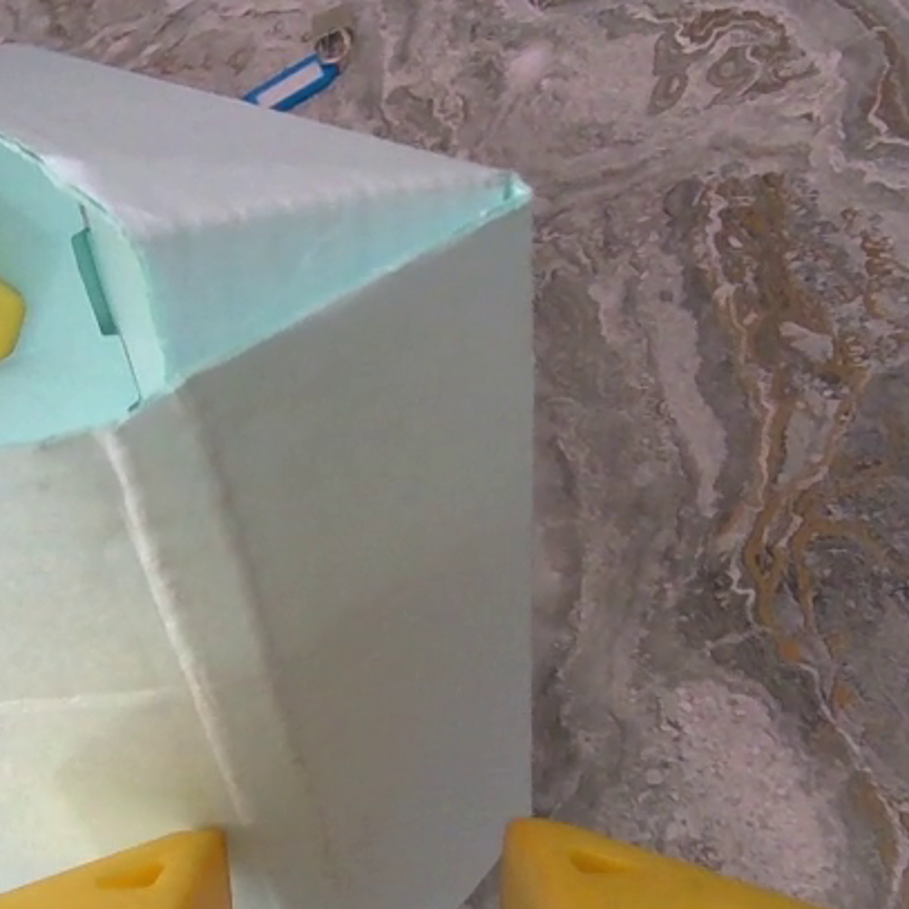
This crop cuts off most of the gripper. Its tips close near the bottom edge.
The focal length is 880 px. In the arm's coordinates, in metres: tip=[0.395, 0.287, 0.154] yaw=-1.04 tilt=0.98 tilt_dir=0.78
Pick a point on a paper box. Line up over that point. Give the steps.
Paper box: pixel (211, 581)
Going straight down, the gripper lands at: (424, 888)
Offset right in the picture ≈ -0.001 m
Offset up in the picture ≈ 0.019 m
Picture right, in the arm's axes = (cos(yaw), sin(yaw)) = (cos(-1.04), sin(-1.04)) = (0.506, -0.862)
Picture up, in the arm's axes = (-sin(yaw), cos(yaw)) = (0.862, 0.506)
Move = offset right × picture right + offset up × picture up = -0.001 × (0.506, -0.862) + 0.019 × (0.862, 0.506) = (0.016, 0.010) m
Target = tip + move = (0.395, 0.287) + (0.016, 0.010) = (0.411, 0.297) m
Length of the move = √(0.016² + 0.010²) = 0.019 m
Lined up already (within 0.02 m)? 0.019 < 0.02, so yes
